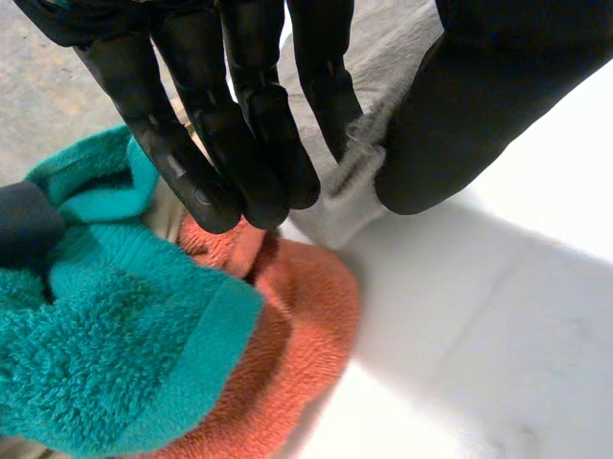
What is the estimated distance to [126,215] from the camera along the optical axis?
0.585 feet

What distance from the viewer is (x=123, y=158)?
18.3 centimetres

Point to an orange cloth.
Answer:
[287,326]

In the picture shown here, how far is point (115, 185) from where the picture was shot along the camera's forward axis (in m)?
0.185

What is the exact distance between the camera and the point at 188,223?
0.193m
